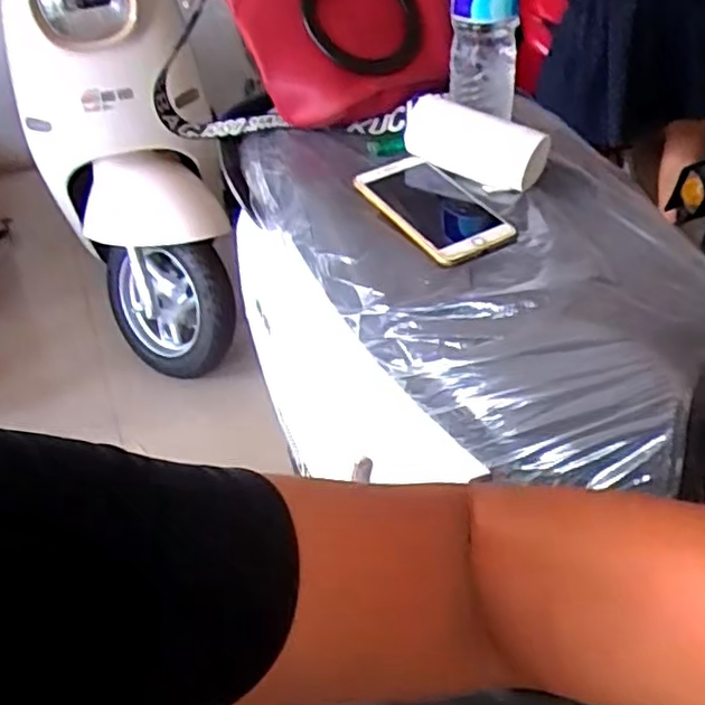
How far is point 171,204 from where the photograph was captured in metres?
1.706

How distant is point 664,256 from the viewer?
0.561m

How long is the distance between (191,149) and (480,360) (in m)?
1.325

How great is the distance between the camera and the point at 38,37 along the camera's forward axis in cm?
161.2

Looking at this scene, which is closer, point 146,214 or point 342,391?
point 342,391

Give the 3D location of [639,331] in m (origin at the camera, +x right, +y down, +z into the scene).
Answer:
(0.193, -0.014, 0.501)

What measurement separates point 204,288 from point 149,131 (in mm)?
367

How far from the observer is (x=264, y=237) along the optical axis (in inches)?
37.37

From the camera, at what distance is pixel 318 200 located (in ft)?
2.352

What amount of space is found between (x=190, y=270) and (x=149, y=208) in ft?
0.544

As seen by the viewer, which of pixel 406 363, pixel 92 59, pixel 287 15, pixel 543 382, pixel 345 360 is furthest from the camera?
pixel 92 59

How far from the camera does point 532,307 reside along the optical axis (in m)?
0.554

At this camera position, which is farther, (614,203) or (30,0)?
(30,0)

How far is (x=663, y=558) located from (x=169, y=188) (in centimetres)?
159.9

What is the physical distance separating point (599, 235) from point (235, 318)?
49.08 inches

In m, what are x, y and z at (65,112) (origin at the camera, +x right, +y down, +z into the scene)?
(-0.631, -0.528, 1.639)

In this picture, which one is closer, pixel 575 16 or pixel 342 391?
pixel 342 391

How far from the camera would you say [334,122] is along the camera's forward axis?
79.7 centimetres

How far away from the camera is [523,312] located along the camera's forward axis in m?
0.557

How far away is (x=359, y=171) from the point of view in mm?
725

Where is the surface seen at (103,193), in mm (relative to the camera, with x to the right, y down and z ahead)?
(-578, -370, 1728)

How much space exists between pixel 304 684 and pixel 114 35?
5.298 ft

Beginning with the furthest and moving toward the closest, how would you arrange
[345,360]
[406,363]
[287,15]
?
[345,360] → [287,15] → [406,363]
